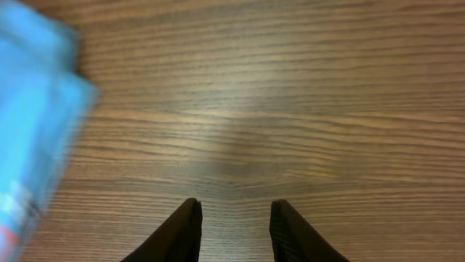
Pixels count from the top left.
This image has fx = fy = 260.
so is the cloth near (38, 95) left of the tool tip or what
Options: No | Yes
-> Yes
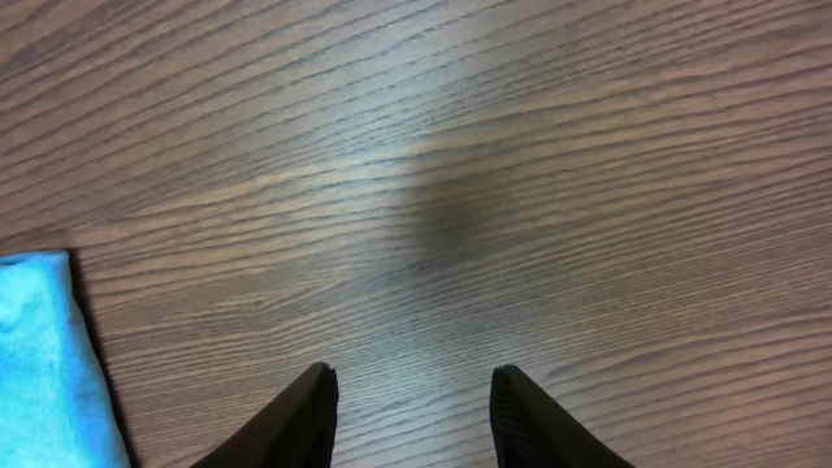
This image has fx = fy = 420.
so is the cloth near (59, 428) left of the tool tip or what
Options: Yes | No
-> Yes
